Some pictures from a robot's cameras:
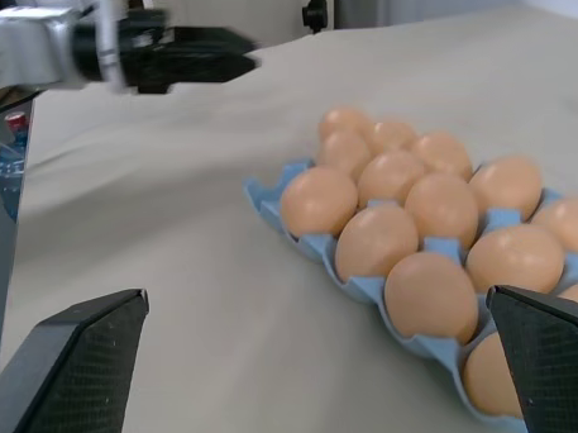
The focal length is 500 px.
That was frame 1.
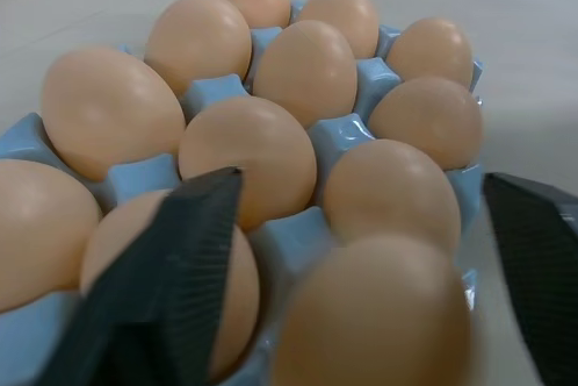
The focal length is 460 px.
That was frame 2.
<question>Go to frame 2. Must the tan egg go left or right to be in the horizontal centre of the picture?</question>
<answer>right</answer>
